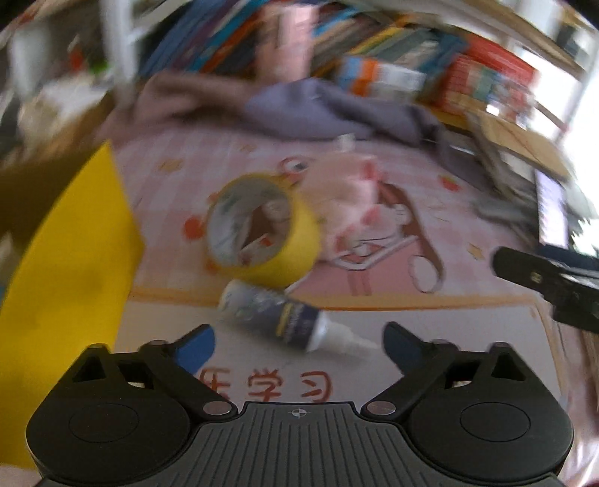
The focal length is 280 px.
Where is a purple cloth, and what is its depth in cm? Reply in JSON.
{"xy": [309, 109], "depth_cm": 35.7}
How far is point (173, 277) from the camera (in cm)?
22.9
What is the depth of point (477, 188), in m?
0.386
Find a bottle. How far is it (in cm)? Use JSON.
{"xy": [265, 311], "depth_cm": 18.7}
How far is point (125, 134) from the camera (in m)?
0.337
